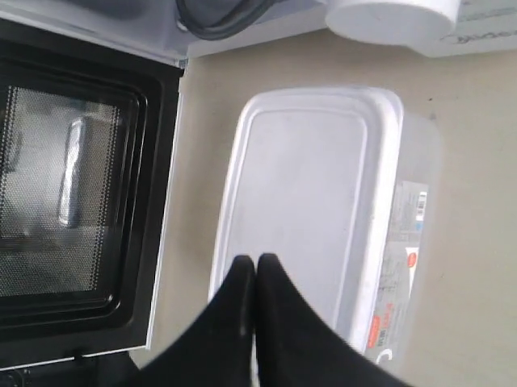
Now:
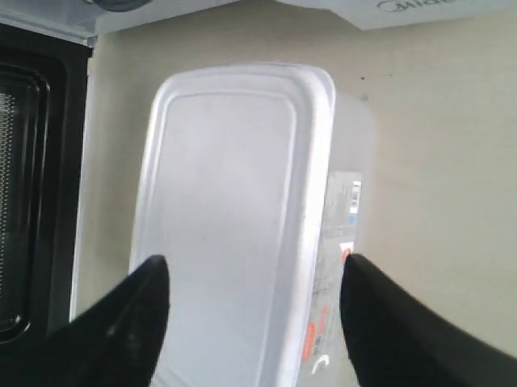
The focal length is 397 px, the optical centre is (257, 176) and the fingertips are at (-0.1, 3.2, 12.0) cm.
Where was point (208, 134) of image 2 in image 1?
[287, 145]
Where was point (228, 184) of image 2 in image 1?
[303, 189]
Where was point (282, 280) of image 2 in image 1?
[350, 275]
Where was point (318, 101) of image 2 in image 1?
[387, 119]
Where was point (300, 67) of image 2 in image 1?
[371, 89]
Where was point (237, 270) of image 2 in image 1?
[310, 264]
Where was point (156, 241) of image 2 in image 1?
[237, 236]
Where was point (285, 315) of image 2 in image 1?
[353, 304]
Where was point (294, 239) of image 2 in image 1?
[363, 238]
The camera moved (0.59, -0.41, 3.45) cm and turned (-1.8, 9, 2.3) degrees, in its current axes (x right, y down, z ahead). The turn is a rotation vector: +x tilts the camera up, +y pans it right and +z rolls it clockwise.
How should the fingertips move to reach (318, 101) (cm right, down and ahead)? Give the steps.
Match in image 1: (387, 119)
Lens distortion: small
With the camera's turn undone = (387, 119) rotated by (1.8, -9, -2.3) degrees = (319, 105)
Parallax in y = 105 - 101 = 4 px, too small to triangulate
Depth ≈ 17.3 cm
Right of the camera = (x - centre x) × depth / focal length = (318 - 257) × 17.3 / 397 = 2.7 cm
Down from the camera = (y - centre y) × depth / focal length = (101 - 176) × 17.3 / 397 = -3.3 cm
Offset = (right, down, depth) - fingertips = (2.7, -3.3, 17.3) - (-0.1, 3.2, 12.0) = (2.8, -6.5, 5.3) cm
Would the fingertips close on that exact spot? no
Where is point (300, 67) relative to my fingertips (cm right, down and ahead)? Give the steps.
Match in image 1: (371, 89)
Lens distortion: small
With the camera's turn undone = (371, 89) rotated by (1.8, -9, -2.3) degrees = (303, 76)
Parallax in y = 76 - 67 = 9 px, too small to triangulate
Depth ≈ 18.4 cm
Right of the camera = (x - centre x) × depth / focal length = (300 - 257) × 18.4 / 397 = 2.0 cm
Down from the camera = (y - centre y) × depth / focal length = (67 - 176) × 18.4 / 397 = -5.1 cm
Offset = (right, down, depth) - fingertips = (2.0, -5.1, 18.4) - (-0.1, 3.2, 12.0) = (2.1, -8.3, 6.4) cm
Would the fingertips close on that exact spot? no
